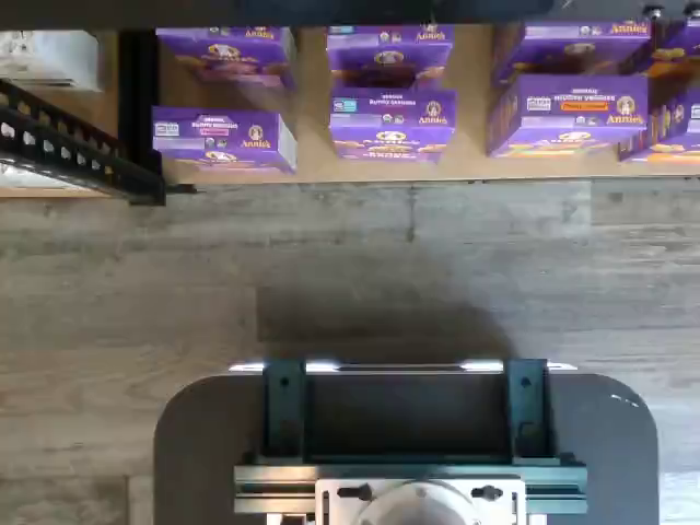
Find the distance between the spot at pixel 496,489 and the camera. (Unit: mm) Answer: roughly 599 mm
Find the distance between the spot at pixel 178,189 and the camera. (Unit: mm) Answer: roughly 1007 mm
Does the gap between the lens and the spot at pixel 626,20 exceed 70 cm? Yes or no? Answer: no
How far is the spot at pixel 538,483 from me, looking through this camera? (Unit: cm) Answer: roughly 61.0 cm
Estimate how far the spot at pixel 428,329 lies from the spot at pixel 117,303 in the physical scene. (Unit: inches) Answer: roughly 18.9 in
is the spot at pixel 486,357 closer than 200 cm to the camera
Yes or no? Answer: yes
